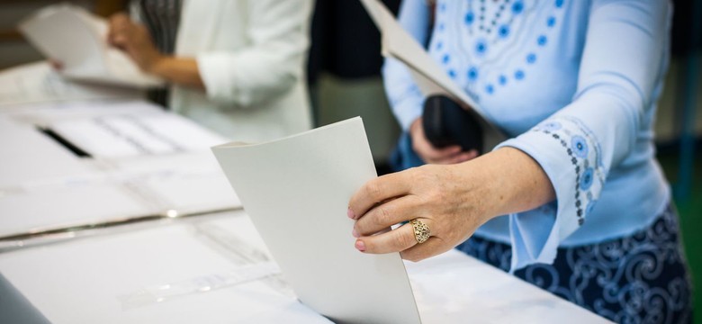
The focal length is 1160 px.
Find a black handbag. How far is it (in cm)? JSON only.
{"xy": [451, 124], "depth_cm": 142.4}
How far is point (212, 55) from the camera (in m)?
2.112
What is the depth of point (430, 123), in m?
1.447
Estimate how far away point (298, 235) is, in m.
1.105
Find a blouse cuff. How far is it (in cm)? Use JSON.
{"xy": [567, 182], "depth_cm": 117.5}
